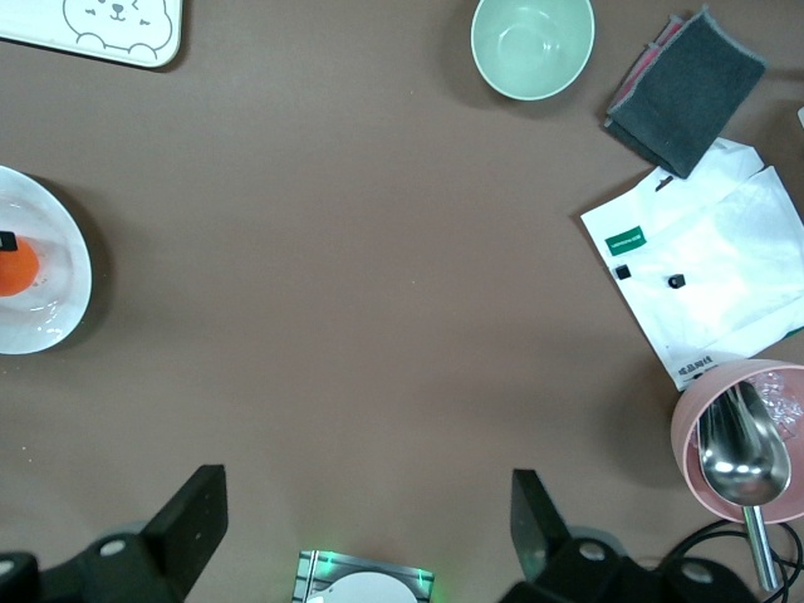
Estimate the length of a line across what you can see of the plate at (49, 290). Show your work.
Actual span ≈ 19.1 cm
Opposite edges: (46, 189), (46, 349)
Span in the image = 349 - 189 = 160 px
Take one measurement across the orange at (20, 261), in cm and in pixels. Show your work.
Actual span ≈ 6.4 cm
Opposite edges: (20, 238), (20, 293)
Span in the image = 293 - 238 = 55 px
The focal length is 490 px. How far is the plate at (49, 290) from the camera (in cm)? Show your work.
Distance = focal length × actual span / span in the image = 490 × 19.1 / 160 = 58.5 cm
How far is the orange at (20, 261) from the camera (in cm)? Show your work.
Distance = focal length × actual span / span in the image = 490 × 6.4 / 55 = 57.0 cm
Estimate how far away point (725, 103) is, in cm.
52.1
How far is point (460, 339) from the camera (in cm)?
60.6
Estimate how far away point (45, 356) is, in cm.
62.2
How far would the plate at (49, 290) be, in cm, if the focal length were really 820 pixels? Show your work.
Distance = focal length × actual span / span in the image = 820 × 19.1 / 160 = 97.9 cm
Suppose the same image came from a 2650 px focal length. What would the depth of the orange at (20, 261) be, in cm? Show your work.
Distance = focal length × actual span / span in the image = 2650 × 6.4 / 55 = 308.4 cm
